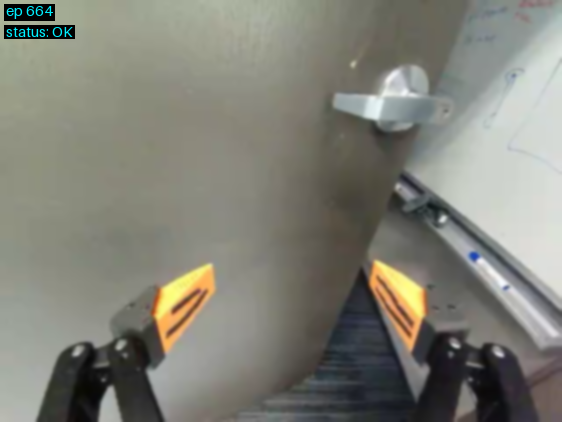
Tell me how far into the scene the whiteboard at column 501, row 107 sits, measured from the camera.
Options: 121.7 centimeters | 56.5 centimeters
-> 56.5 centimeters
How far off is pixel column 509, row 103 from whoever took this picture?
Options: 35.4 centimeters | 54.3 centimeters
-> 54.3 centimeters
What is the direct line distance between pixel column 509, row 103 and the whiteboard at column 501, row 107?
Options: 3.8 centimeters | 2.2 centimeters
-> 2.2 centimeters
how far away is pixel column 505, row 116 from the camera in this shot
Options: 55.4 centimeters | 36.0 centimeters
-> 55.4 centimeters
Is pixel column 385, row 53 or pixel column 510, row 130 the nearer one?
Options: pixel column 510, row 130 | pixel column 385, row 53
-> pixel column 385, row 53
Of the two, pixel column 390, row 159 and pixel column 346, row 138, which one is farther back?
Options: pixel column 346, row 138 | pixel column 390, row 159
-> pixel column 390, row 159
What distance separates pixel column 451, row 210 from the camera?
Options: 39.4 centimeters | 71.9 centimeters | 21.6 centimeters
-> 71.9 centimeters
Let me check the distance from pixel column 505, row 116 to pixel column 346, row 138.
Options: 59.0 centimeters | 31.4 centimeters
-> 59.0 centimeters
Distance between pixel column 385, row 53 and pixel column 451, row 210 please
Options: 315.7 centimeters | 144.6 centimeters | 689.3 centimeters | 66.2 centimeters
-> 66.2 centimeters
